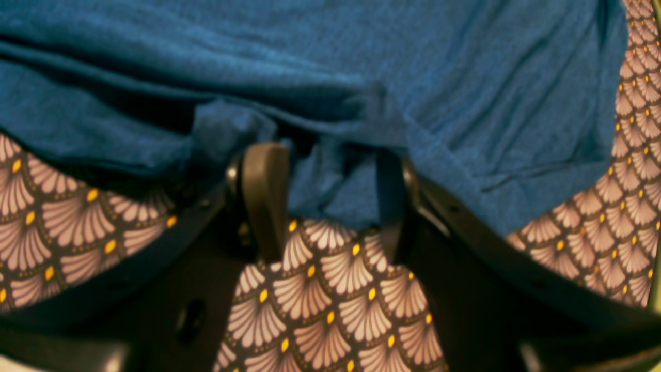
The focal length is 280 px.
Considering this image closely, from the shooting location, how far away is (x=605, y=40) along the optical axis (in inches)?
9.23

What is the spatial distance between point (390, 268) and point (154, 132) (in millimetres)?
148

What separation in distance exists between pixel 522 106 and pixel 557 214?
8.0cm

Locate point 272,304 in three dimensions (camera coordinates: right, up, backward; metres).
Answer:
(-0.031, -0.062, -0.149)

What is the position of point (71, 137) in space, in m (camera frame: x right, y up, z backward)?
(-0.125, 0.024, -0.134)

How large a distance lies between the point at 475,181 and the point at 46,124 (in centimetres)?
22.6

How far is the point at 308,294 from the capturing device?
15.4 cm

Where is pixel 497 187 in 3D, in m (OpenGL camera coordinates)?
(0.110, -0.001, -0.187)

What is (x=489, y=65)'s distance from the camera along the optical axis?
0.199 meters

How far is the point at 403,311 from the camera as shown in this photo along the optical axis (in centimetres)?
16.5

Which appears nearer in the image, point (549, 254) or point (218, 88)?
point (218, 88)

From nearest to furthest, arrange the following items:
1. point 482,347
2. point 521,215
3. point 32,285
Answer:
point 482,347 < point 32,285 < point 521,215

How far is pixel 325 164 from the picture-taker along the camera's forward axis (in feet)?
0.524

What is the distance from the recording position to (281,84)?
128 mm

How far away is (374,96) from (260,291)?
0.115 metres

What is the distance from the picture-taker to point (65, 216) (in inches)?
5.18

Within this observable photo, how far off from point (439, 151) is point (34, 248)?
0.208 metres

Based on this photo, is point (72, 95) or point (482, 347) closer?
point (482, 347)

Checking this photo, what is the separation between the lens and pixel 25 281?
0.407 feet

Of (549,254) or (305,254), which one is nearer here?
(305,254)

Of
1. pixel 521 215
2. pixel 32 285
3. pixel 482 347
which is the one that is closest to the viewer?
pixel 482 347

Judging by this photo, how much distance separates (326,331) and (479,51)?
0.210 metres

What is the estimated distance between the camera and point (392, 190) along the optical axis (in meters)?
0.099
